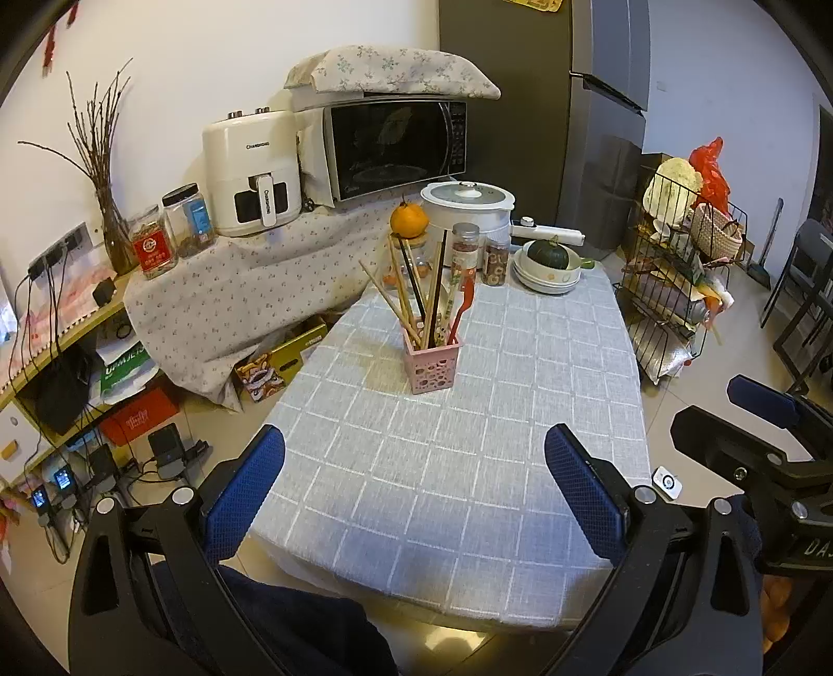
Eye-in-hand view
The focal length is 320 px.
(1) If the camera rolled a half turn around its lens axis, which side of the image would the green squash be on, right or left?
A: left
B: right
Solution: A
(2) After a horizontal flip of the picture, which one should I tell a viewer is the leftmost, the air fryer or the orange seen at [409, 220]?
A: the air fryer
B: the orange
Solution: B
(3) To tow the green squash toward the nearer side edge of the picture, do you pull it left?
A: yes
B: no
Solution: B
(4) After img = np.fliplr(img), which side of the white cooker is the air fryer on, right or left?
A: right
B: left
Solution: A
